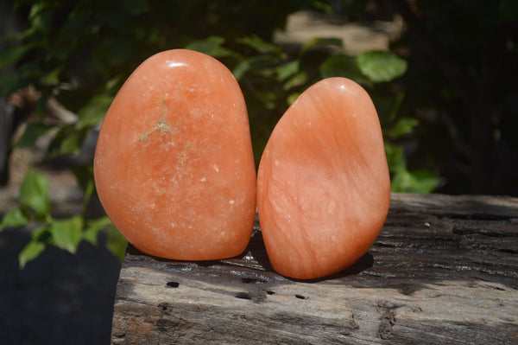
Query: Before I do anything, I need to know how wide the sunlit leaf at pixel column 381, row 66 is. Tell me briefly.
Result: 2.9 cm, roughly.
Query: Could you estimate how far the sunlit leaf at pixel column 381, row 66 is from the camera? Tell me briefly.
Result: It's roughly 67.1 cm from the lens.
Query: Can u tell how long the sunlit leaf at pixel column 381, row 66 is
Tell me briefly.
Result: It measures roughly 4.5 cm.
